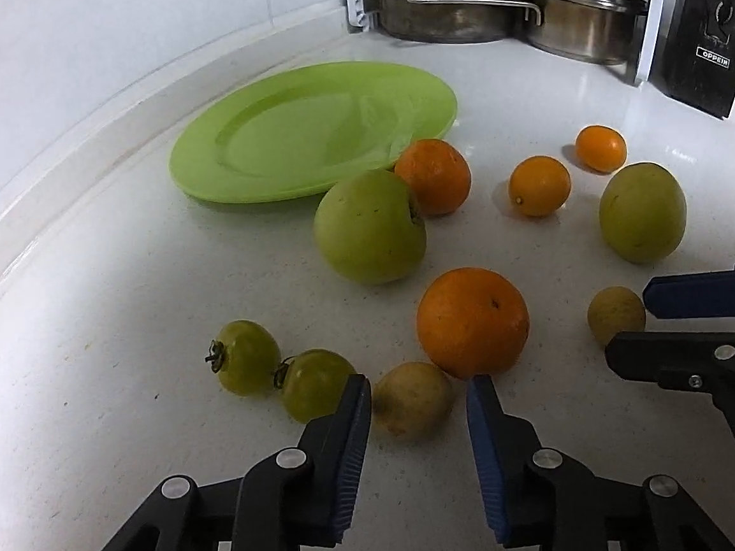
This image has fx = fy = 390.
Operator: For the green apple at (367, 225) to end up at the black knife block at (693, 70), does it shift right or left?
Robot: Right.
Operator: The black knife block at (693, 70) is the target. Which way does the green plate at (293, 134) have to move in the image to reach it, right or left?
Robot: Right.
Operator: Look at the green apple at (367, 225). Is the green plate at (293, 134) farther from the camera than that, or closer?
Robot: Farther.
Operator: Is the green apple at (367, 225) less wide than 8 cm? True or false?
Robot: True.
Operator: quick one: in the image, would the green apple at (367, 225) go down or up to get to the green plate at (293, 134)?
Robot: Up.
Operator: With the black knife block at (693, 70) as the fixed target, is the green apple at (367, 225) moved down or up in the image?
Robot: Up.
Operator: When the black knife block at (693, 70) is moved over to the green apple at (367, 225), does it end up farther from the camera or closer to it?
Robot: Closer.
